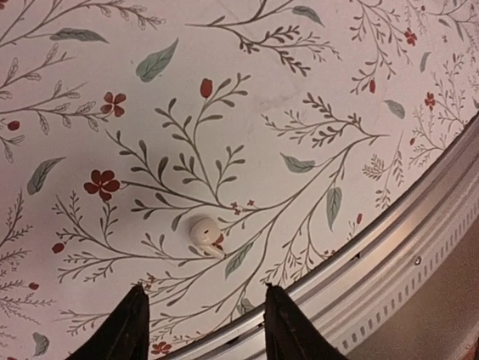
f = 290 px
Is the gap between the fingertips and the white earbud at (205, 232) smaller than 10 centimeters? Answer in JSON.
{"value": true}
